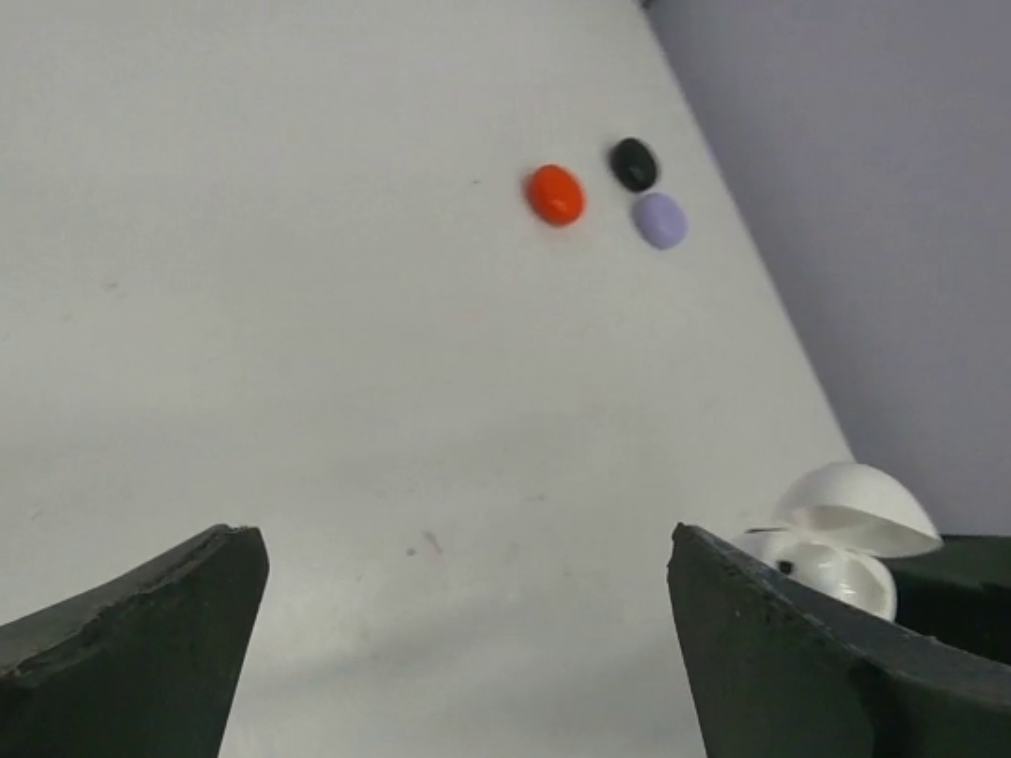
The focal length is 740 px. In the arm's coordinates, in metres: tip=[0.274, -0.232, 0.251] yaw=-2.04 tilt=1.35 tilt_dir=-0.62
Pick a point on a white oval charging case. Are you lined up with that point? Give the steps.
White oval charging case: at (847, 517)
Where the gripper would land if it went straight down: (180, 672)
Gap right in the image: about 0.090 m
Gap up in the image: about 0.013 m
Image right, in the arm's axes = (cos(yaw), sin(yaw)) = (cos(-2.04), sin(-2.04)) = (-0.452, -0.892)
Image up, in the arm's axes = (-sin(yaw), cos(yaw)) = (0.892, -0.452)
Move = gap right * image right + gap up * image up = 0.090 * (-0.452, -0.892) + 0.013 * (0.892, -0.452) = (-0.029, -0.086) m
Target = tip + move = (0.274, -0.232) + (-0.029, -0.086) = (0.245, -0.318) m
Length of the move = sqrt((-0.029)^2 + (-0.086)^2) = 0.091 m
Lined up (within 0.02 m)? 0.091 >= 0.02, so no
